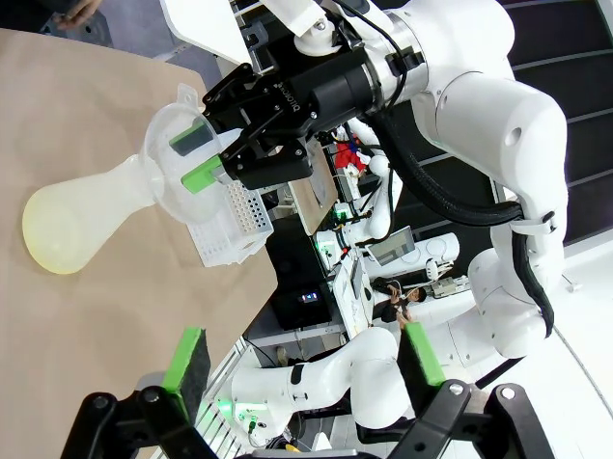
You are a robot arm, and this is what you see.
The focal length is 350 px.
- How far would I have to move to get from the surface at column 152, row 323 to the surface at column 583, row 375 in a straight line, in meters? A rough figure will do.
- My estimate is 3.44 meters.
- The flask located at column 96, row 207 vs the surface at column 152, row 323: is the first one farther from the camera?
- Nope.
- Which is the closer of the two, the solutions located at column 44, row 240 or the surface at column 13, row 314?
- The nearer one is the surface at column 13, row 314.
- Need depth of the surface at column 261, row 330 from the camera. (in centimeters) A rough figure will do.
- Approximately 271 centimeters.
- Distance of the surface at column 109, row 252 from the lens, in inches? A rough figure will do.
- The depth is 16 inches.
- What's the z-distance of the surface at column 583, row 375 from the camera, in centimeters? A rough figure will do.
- 222 centimeters, roughly.
